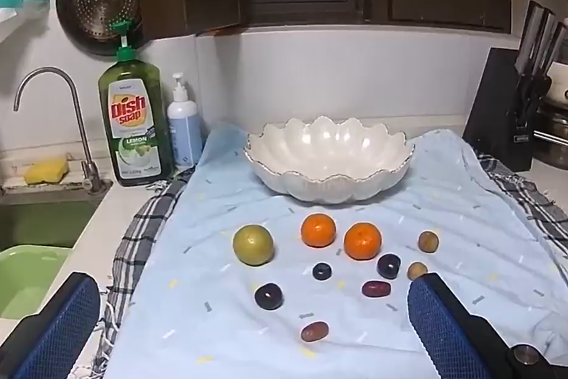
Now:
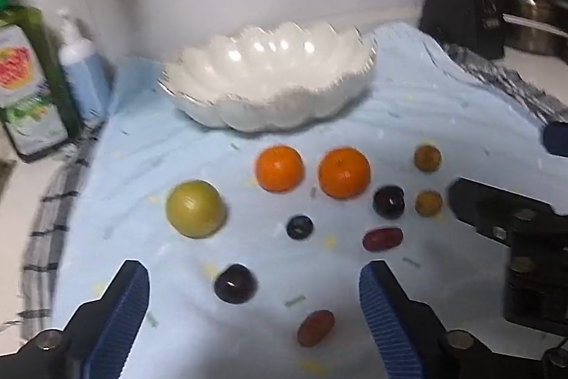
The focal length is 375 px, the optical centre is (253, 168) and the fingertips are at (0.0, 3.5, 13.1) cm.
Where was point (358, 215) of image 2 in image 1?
[364, 270]
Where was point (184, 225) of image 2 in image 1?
[243, 254]
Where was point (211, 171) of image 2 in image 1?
[270, 223]
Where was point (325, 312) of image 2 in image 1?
[323, 323]
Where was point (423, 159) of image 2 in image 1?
[424, 242]
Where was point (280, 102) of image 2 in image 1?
[329, 184]
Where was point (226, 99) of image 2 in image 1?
[291, 173]
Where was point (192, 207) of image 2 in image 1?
[252, 243]
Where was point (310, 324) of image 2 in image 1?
[311, 328]
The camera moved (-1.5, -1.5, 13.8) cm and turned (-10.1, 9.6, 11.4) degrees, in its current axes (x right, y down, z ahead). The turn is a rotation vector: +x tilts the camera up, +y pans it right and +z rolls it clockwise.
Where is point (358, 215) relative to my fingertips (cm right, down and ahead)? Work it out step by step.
Same point in image 1: (364, 270)
Lens distortion: too large to triangulate
Depth ≈ 30.5 cm
Right of the camera ≈ 8.8 cm
Down from the camera ≈ 3.9 cm
From the fingertips = (right, down, depth) − fingertips = (8.8, 3.9, 30.5) − (0.0, 3.5, 13.1) = (8.8, 0.4, 17.4) cm
Would closing now pinch that exact spot? no
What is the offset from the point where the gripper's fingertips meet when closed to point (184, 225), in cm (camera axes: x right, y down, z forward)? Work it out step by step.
Same point in image 1: (243, 254)
Lens distortion: small
With the camera's turn undone = (243, 254) rotated by (10.1, -9.6, -11.4) degrees = (191, 194)
Parallax in y = 194 − 225 = -31 px
Pixels from centre = 194 − 168 = 26 px
Depth = (focal length × move down − pixels from centre × move ahead) / parallax = (375 × (-1.5) − 26 × 13.8) / (-31) = (-562.5 − 358.8) / (-31) = -921.3 / (-31) = 29.7 cm
Right of the camera ≈ -5.6 cm
Down from the camera ≈ 4.6 cm
From the fingertips = (right, down, depth) − fingertips = (-5.6, 4.6, 29.7) − (0.0, 3.5, 13.1) = (-5.6, 1.1, 16.6) cm
Would closing now pinch that exact spot? no
